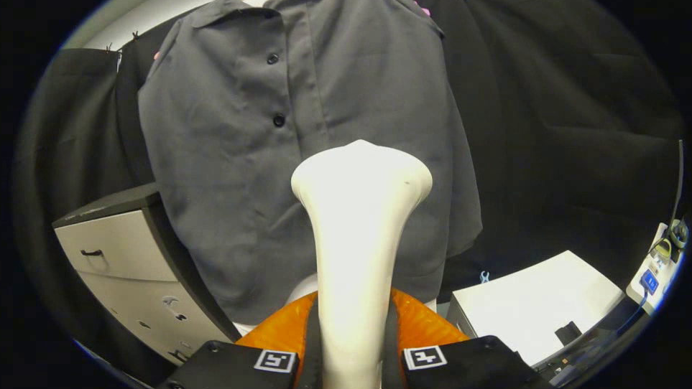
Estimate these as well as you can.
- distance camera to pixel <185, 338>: 0.462 meters.
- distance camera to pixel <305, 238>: 0.284 meters.
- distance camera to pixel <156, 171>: 0.244 meters.
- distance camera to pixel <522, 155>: 0.815 meters.
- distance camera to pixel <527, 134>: 0.778 meters.
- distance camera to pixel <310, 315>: 0.105 meters.
